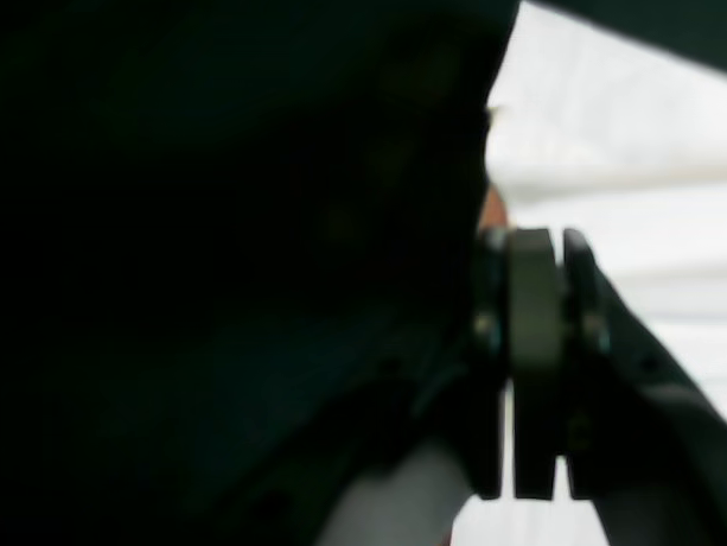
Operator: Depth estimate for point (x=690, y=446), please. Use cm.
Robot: 6.3 cm.
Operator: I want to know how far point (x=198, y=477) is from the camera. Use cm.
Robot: 22.3 cm.
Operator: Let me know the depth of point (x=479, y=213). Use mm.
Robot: 213 mm.
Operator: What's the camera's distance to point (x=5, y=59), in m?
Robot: 0.223 m.
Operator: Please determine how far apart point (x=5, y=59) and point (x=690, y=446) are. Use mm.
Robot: 225 mm.
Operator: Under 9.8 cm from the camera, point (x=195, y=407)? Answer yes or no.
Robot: No.
